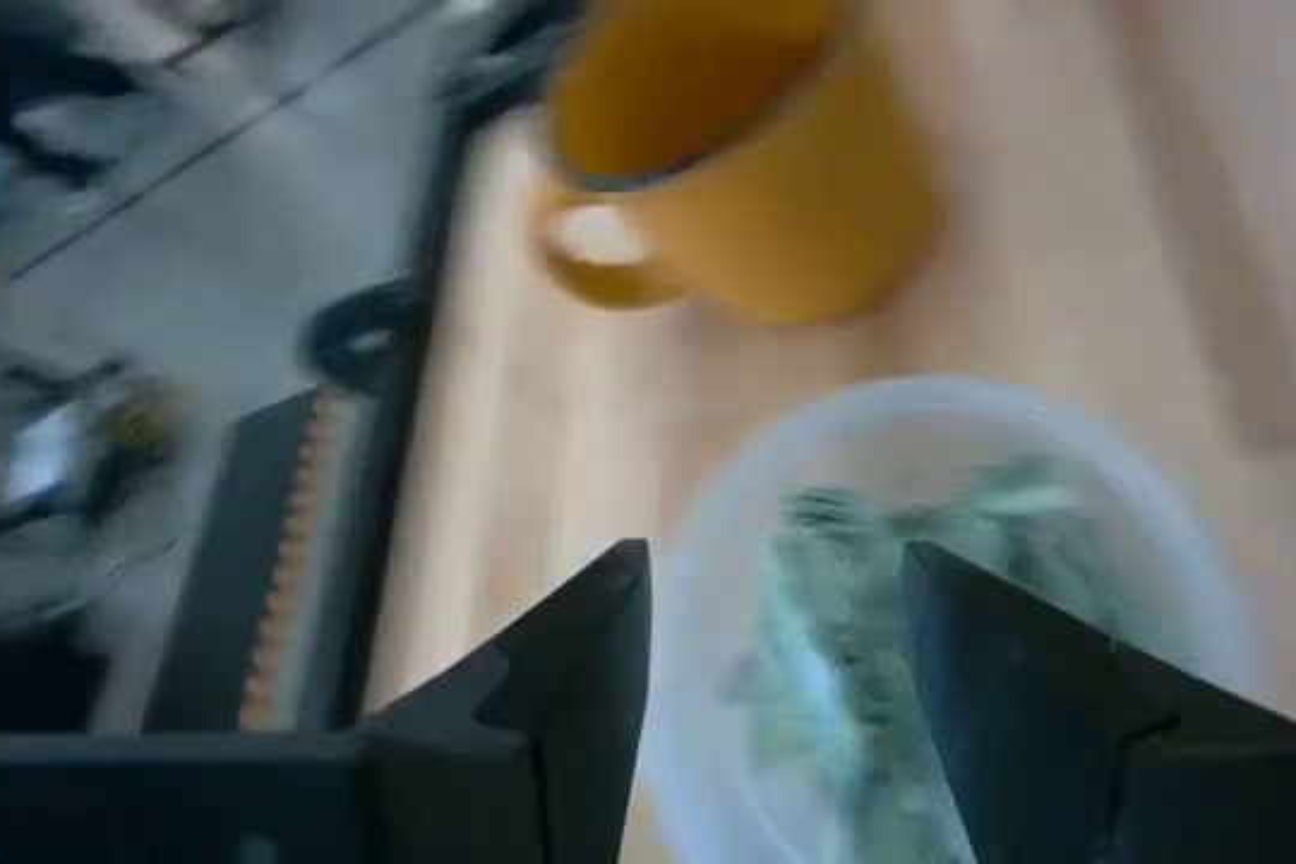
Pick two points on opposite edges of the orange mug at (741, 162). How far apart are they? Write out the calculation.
Real size ≈ 11.8 cm
Opposite edges: (550, 162), (927, 162)
Apparent size = 927 - 550 = 377 px
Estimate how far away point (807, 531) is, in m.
0.146
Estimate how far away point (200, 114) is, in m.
3.494
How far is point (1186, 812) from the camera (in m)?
0.052
